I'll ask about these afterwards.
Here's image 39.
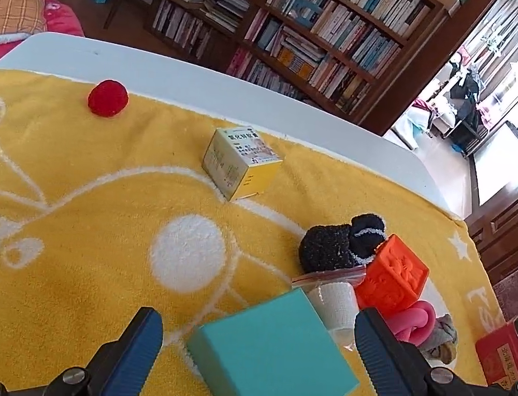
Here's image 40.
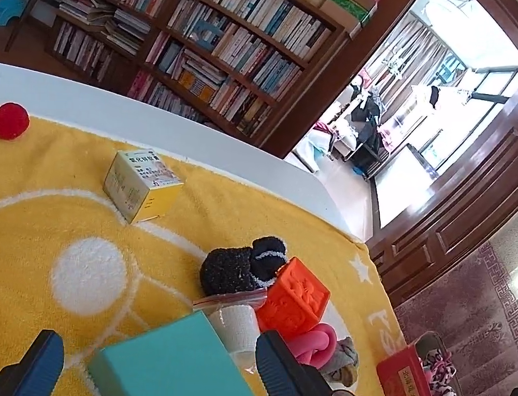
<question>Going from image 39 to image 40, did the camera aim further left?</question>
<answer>no</answer>
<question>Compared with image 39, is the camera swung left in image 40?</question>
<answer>no</answer>
